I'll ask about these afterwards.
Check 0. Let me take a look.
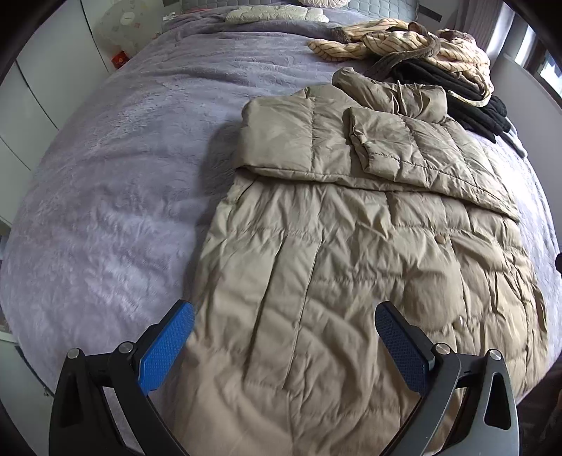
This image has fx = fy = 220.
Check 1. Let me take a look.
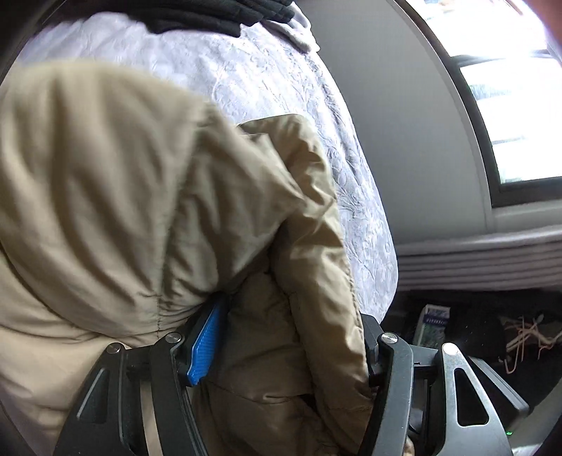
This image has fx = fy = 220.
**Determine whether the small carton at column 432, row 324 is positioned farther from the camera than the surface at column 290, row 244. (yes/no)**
Yes

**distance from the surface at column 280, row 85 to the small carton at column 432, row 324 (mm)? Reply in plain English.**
Straight-line distance, the surface at column 280, row 85 to the small carton at column 432, row 324: 914 millimetres.

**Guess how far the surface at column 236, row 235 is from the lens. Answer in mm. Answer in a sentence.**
The surface at column 236, row 235 is at a depth of 89 millimetres.

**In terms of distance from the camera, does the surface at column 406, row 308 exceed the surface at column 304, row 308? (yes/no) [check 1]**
Yes

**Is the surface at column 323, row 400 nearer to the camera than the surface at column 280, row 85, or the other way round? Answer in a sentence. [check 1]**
Of the surface at column 280, row 85 and the surface at column 323, row 400, the one in front from the camera's view is the surface at column 323, row 400.

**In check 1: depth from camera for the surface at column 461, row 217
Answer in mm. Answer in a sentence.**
The scene depth at the surface at column 461, row 217 is 628 millimetres.

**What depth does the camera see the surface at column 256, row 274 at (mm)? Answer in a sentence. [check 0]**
The camera sees the surface at column 256, row 274 at a depth of 202 millimetres.

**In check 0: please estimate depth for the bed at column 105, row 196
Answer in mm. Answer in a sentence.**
The z-distance from the camera to the bed at column 105, row 196 is 276 millimetres.

